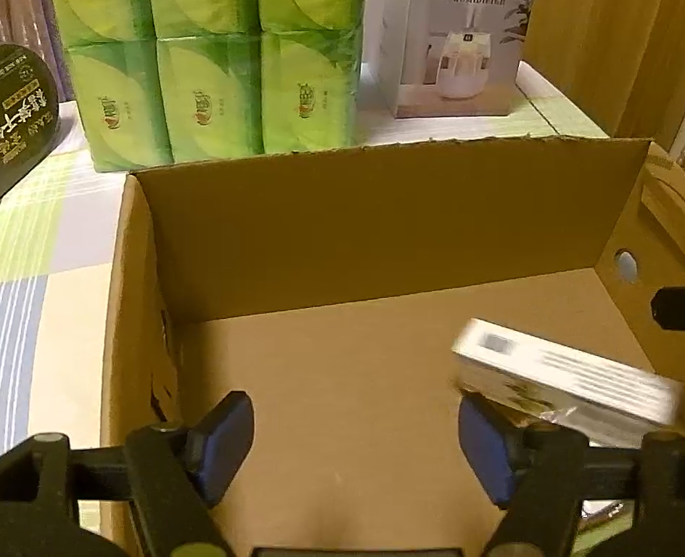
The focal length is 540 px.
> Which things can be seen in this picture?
There is an open cardboard box, a small white carton, green packs in clear wrap, another printed box, a dark round container, a tablecloth and a black gripper.
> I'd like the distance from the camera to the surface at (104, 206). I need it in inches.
17 in
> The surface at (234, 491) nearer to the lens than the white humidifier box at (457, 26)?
yes
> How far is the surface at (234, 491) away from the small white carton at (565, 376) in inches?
7 in
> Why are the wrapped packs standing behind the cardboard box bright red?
They're green, not red
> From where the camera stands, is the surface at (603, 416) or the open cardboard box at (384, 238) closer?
the surface at (603, 416)
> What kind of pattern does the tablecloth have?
Plaid, with coloured checks and stripes
